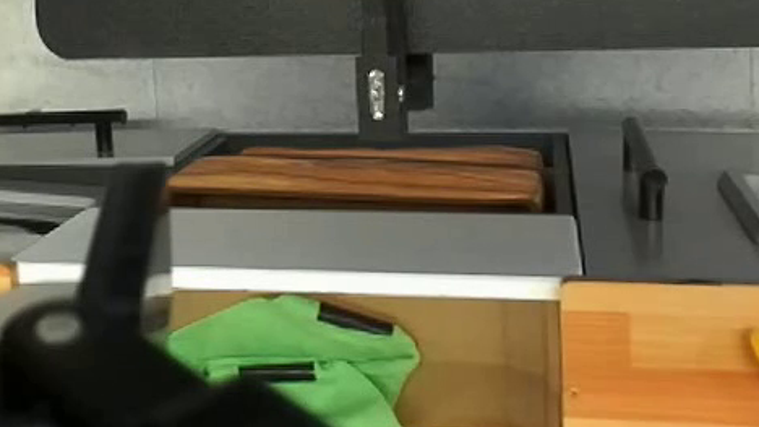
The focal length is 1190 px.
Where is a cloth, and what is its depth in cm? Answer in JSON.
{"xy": [270, 332], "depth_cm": 78.8}
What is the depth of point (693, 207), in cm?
84.4
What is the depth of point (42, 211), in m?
0.930
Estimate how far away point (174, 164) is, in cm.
111.6
